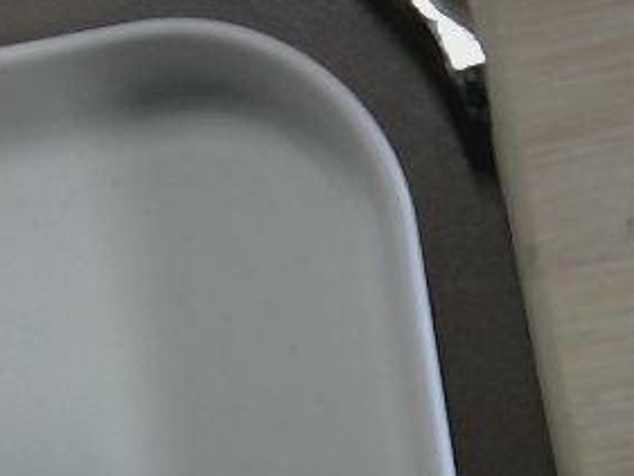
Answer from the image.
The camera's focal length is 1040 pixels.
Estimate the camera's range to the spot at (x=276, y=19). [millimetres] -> 166 millimeters.
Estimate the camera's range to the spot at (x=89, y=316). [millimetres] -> 166 millimeters.
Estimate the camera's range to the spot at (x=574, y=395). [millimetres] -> 139 millimeters.
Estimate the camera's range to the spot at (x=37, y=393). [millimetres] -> 166 millimeters.
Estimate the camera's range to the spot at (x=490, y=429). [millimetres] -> 156 millimeters.
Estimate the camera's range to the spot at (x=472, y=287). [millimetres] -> 158 millimeters.
